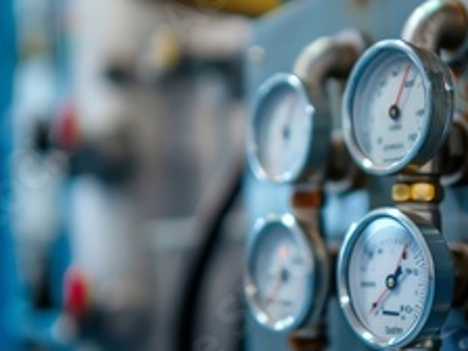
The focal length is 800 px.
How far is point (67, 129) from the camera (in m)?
1.399
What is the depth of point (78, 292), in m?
1.341
